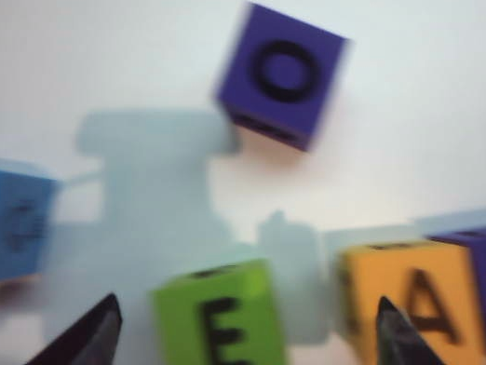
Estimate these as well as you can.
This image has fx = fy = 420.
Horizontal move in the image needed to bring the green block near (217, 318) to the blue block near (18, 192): left.
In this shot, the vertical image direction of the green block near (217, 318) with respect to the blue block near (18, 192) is down.
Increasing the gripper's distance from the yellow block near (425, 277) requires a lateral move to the left.
